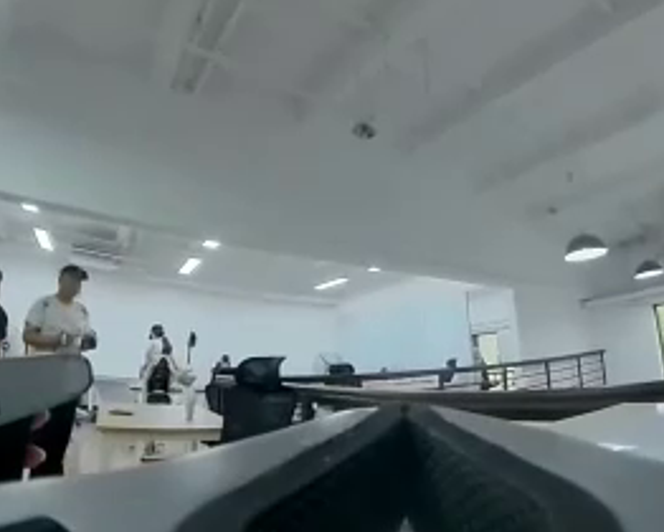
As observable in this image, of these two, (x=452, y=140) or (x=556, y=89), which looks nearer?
(x=556, y=89)

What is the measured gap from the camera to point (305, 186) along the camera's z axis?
4209mm

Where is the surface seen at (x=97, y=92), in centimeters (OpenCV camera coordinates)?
(-224.4, -154.2, 317.5)

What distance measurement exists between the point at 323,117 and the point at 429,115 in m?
1.240

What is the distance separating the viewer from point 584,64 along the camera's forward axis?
2945 mm

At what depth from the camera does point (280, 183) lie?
4080 mm

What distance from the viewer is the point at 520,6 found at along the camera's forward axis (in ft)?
8.143

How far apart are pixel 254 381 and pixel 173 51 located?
2.668m

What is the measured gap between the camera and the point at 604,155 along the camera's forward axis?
13.654 ft

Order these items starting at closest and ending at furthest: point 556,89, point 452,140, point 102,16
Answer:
1. point 102,16
2. point 556,89
3. point 452,140

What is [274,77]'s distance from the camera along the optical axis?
347.4 centimetres

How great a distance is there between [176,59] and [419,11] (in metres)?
2.066

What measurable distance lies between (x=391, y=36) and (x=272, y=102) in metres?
1.621

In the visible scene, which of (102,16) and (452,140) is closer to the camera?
(102,16)

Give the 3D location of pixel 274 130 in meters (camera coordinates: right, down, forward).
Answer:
(-0.642, -1.444, 3.984)

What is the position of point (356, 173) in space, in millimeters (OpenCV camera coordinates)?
(273, -1105, 4480)

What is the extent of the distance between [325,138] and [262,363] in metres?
3.012

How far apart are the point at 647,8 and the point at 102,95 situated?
4936 millimetres

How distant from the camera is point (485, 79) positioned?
339.5 centimetres

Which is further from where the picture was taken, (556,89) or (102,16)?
(556,89)

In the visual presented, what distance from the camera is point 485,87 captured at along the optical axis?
346.6cm

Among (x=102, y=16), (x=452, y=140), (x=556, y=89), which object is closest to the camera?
(x=102, y=16)

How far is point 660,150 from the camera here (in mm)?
3824
